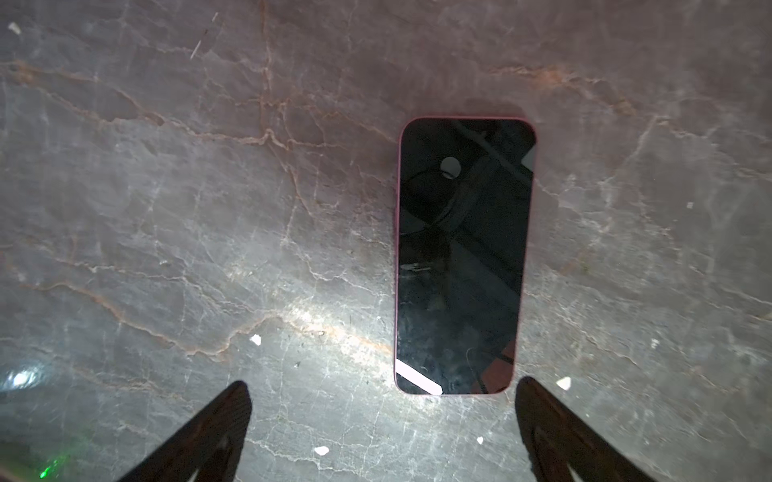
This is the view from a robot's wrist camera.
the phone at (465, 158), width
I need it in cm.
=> 7.0 cm
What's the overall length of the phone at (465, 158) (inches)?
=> 5.7 in
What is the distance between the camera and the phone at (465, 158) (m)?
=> 0.138 m
